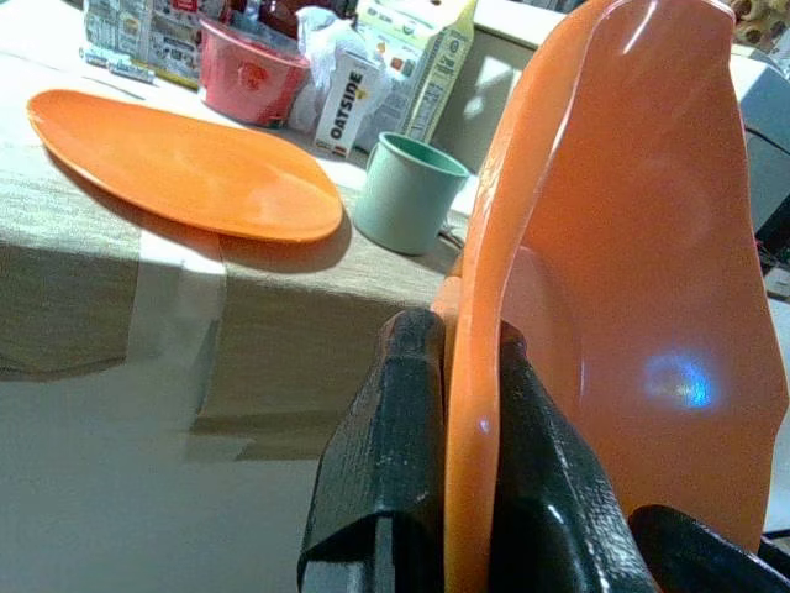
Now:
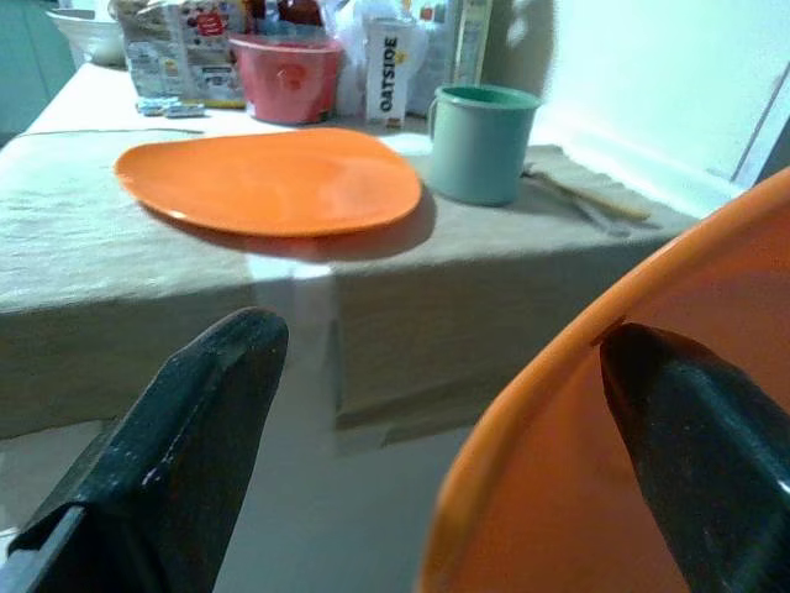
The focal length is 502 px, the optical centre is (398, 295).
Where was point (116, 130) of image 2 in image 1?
[47, 65]
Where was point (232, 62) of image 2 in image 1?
[197, 42]
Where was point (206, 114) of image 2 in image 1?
[154, 82]
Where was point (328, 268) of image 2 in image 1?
[223, 268]
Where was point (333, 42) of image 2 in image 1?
[303, 59]
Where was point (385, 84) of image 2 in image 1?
[341, 113]
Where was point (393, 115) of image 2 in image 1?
[341, 144]
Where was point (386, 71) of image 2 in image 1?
[345, 101]
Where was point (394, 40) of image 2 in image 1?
[359, 76]
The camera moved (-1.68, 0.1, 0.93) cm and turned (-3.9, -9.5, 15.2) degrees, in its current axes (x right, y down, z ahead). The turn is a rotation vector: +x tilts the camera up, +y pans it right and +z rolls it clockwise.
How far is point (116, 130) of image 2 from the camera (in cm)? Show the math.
In image 1: (47, 65)
Lens distortion: small
Without the rotation = (47, 65) rotated by (3.9, 9.5, -15.2) degrees = (105, 132)
Disparity in x = 105 - 116 = -11 px
Pixels from centre = 105 - 398 = -293 px
Depth = (focal length × move right - pixels from centre × move ahead) / disparity = (502 × (-1.68) - (-293) × 0.93) / (-11) = (-843.36 - (-272.49)) / (-11) = -570.87 / (-11) = 51.9 cm
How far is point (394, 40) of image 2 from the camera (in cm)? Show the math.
In image 1: (359, 76)
Lens distortion: small
Without the rotation = (359, 76) rotated by (3.9, 9.5, -15.2) degrees = (379, 44)
Disparity in x = 379 - 394 = -15 px
Pixels from centre = 379 - 398 = -19 px
Depth = (focal length × move right - pixels from centre × move ahead) / disparity = (502 × (-1.68) - (-19) × 0.93) / (-15) = (-843.36 - (-17.67)) / (-15) = -825.69 / (-15) = 55.0 cm
